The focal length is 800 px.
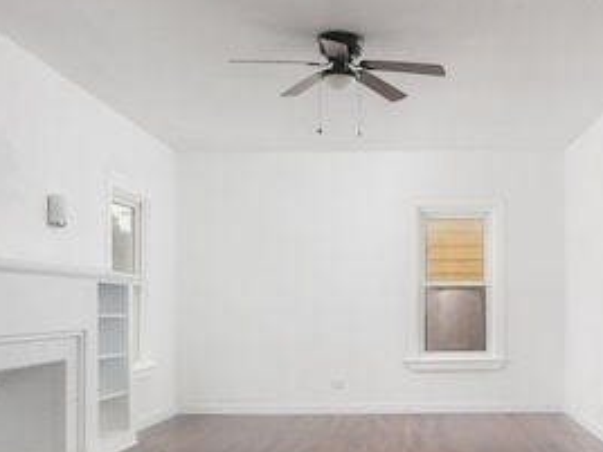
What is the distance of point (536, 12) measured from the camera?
4.48 metres

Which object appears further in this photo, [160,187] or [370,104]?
[160,187]

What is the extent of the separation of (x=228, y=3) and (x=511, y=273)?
5223 mm

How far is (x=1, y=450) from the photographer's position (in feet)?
17.3

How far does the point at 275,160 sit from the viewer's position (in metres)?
8.64

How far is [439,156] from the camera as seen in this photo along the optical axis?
8.62m

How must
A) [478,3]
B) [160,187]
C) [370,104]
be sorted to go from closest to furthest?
1. [478,3]
2. [370,104]
3. [160,187]

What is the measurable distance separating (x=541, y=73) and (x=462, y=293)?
11.5 ft

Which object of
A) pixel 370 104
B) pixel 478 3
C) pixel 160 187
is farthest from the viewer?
pixel 160 187

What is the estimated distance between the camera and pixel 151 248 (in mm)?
7790

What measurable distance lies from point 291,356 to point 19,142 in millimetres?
4234

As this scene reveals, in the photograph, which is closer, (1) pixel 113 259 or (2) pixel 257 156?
(1) pixel 113 259

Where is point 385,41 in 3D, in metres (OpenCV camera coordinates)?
(0.50, -1.10, 4.92)

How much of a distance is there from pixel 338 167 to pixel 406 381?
7.78 ft

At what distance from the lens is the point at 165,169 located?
827 centimetres

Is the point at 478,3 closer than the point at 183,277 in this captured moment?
Yes

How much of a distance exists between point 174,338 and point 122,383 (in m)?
2.04

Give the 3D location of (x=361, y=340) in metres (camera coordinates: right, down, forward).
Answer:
(0.63, 1.22, 8.44)

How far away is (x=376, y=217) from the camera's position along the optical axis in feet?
28.1

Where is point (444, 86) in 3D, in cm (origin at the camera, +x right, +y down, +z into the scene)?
(105, -102, 603)

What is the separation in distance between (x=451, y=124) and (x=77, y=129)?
3.31 meters

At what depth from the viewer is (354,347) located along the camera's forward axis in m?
8.44

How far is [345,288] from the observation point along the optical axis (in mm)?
8501
